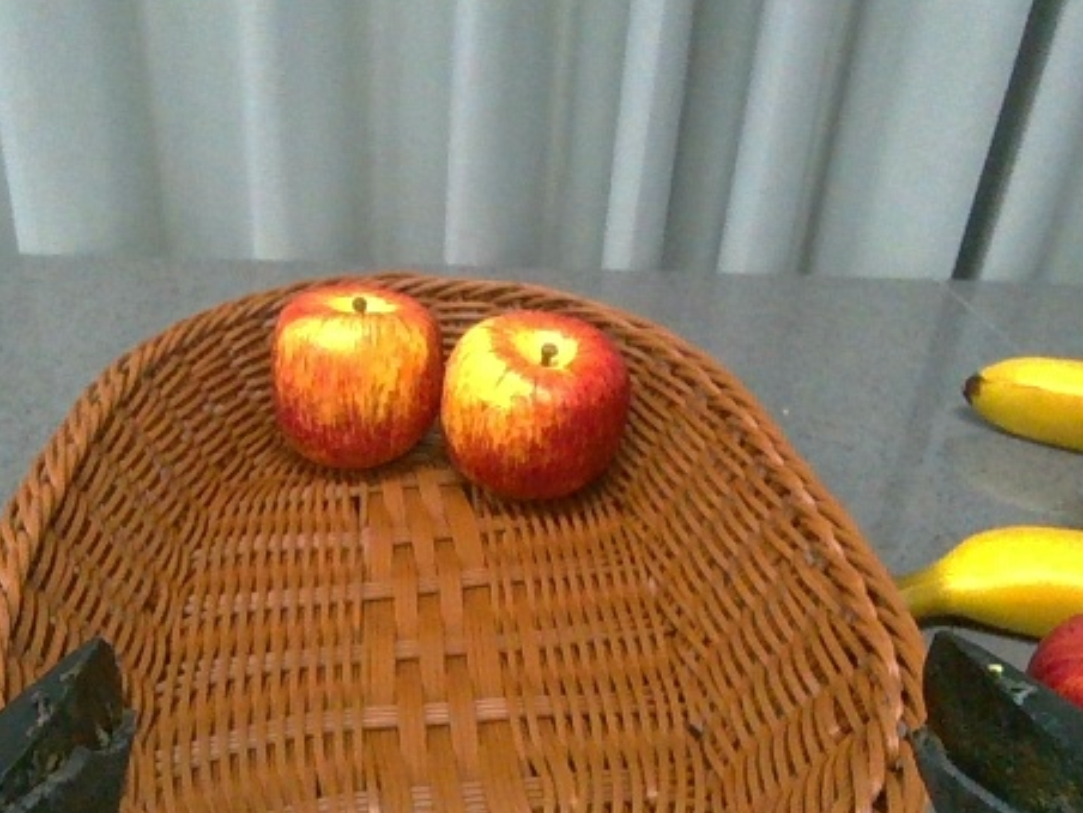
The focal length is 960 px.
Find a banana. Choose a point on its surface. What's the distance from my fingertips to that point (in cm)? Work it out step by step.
Where the fingertips would meet: pixel (501, 649), depth ≈ 10.2 cm
Banana: pixel (1067, 404), depth ≈ 43.5 cm
Forward = object depth − fingertip depth = 43.5 − 10.2 = 33.3 cm
Right of the fingertips ≈ 28.9 cm
Down from the fingertips ≈ -4.1 cm
Distance = √(forward² + right² + down²) = √(33.3² + 28.9² + (-4.1)²) = 44.3 cm
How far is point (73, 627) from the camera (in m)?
0.261
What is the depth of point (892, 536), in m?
0.385
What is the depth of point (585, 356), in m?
0.346
